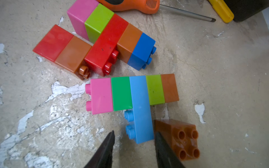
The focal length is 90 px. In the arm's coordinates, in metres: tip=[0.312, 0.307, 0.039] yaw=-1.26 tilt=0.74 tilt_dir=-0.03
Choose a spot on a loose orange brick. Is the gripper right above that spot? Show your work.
Loose orange brick: at (179, 138)
Spot straight below the gripper: (134, 137)
Offset right in the image ≈ 0.042 m
Offset up in the image ≈ 0.000 m
Image right, in the arm's axes = (cos(yaw), sin(yaw)) = (cos(-1.26), sin(-1.26)) = (0.306, -0.952)
Image up, in the arm's axes = (-sin(yaw), cos(yaw)) = (0.952, 0.306)
Move = offset right · image right + offset up · image up = 0.042 · (0.306, -0.952) + 0.000 · (0.952, 0.306) = (0.013, -0.040) m
Target = tip + move = (0.312, 0.307) + (0.013, -0.040) = (0.325, 0.267) m
Length of the move = √(0.013² + (-0.040)²) = 0.042 m
Lined up (within 0.02 m)? 0.042 ≥ 0.02, so no
